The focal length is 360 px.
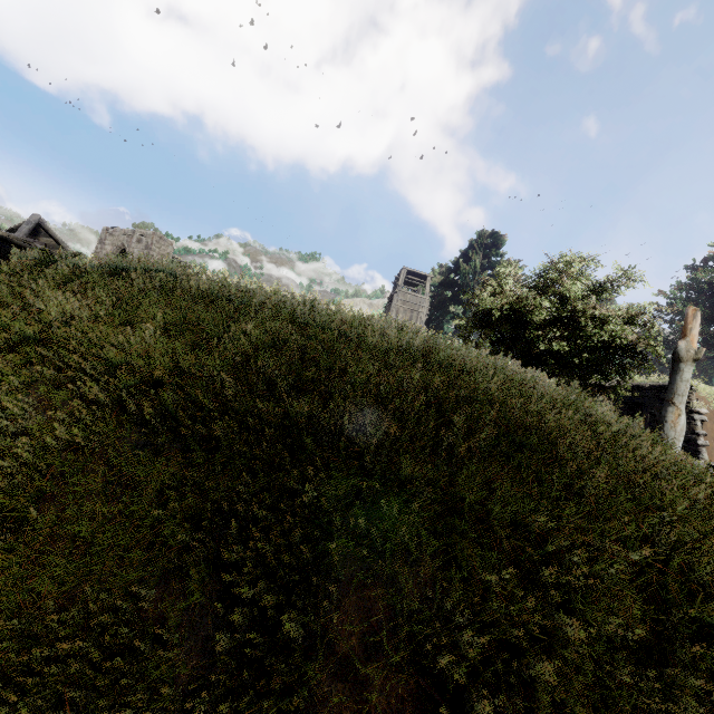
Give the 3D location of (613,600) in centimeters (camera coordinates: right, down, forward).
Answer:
(109, 104, 152)

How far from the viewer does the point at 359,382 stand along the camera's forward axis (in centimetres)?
212

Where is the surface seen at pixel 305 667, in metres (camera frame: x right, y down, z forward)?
(-0.19, 1.16, 1.33)

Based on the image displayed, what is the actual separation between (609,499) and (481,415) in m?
0.74

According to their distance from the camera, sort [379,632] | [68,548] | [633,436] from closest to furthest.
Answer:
[379,632] → [68,548] → [633,436]

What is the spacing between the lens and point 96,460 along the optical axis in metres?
2.01

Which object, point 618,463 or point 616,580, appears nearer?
point 616,580

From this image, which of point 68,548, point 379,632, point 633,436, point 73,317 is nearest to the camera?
point 379,632

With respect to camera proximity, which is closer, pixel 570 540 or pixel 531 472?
pixel 570 540

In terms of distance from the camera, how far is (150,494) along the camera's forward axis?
1.84 metres

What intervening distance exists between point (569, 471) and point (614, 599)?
1.86 feet

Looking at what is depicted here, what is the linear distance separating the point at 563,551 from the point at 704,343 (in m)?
30.1

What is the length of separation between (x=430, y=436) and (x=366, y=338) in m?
1.13

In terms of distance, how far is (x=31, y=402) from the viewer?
2.26 m

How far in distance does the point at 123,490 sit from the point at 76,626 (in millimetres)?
575

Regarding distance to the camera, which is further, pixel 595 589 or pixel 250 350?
pixel 250 350

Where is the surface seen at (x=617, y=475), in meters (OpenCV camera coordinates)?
(1.42, 0.65, 1.95)

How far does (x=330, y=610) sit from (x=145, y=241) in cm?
3334

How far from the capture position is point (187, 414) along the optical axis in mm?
2051

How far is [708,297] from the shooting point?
22.7 meters

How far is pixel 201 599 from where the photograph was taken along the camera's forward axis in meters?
1.48

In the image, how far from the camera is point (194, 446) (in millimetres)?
1935

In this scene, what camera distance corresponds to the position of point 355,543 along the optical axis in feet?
5.41
